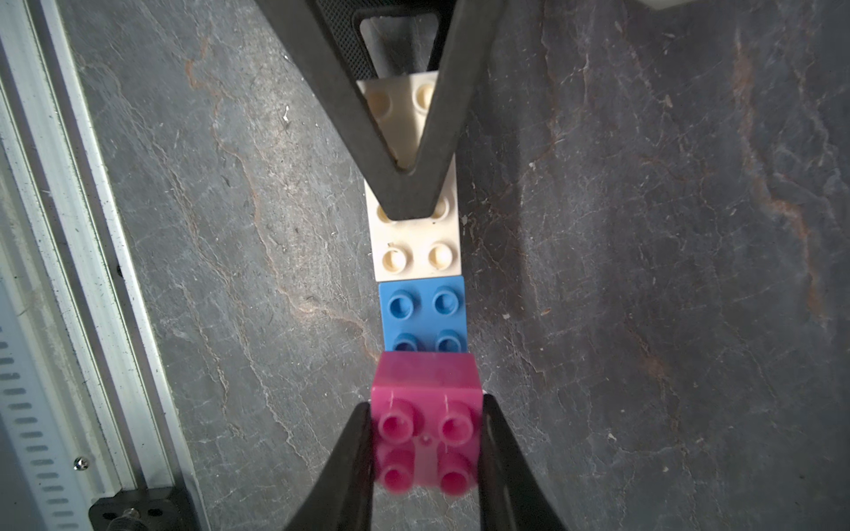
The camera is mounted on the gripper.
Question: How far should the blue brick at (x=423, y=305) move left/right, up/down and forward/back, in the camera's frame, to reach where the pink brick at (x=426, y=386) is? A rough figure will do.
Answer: right 0.00 metres, then down 0.02 metres, then back 0.02 metres

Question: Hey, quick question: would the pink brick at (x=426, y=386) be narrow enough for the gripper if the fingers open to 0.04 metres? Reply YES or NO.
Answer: YES

